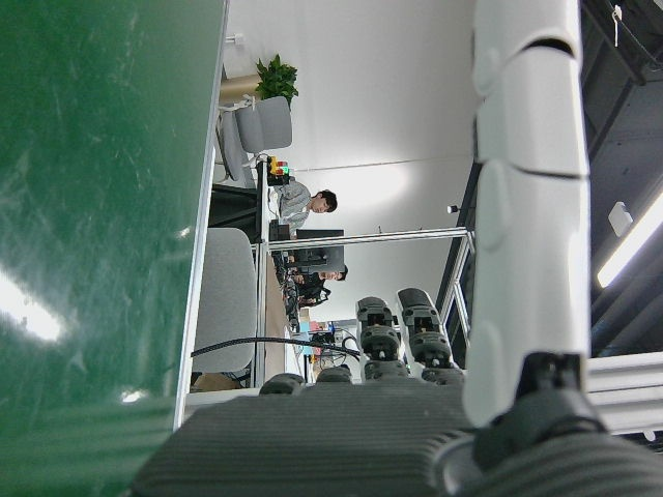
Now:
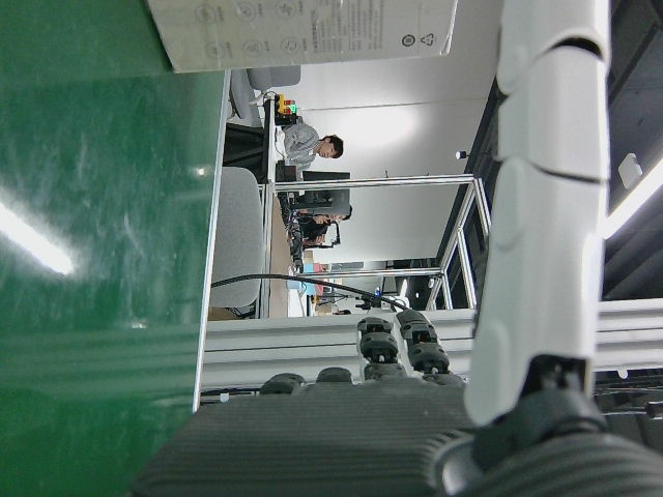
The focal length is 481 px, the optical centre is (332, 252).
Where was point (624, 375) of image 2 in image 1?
[651, 437]
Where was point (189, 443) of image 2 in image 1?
on the gripper
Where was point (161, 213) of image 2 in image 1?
[131, 278]
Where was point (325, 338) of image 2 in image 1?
hidden
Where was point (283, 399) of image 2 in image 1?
on the gripper
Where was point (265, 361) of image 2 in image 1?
hidden
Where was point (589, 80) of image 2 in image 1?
moved
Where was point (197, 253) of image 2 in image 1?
[176, 319]
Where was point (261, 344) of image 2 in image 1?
hidden
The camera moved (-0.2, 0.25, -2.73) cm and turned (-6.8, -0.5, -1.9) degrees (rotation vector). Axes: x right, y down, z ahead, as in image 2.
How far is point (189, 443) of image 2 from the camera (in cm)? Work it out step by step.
Same point in image 1: it moves with the camera, so can't triangulate
Depth by eye ≈ 8.2 cm
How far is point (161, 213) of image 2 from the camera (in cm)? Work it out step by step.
Same point in image 1: (131, 278)
Lens distortion: small
Without the rotation = (131, 278) rotated by (6.8, 0.5, 1.9) degrees = (136, 214)
Shift in x = 136 − 161 = -25 px
Pixels from centre = 136 − 332 = -196 px
Depth = (focal length × move right − pixels from centre × move ahead) ÷ shift = (481 × (-0.2) − (-196) × (-2.73)) ÷ (-25) = (-96.2 − 535.08) ÷ (-25) = -631.28 ÷ (-25) = 25.3 cm
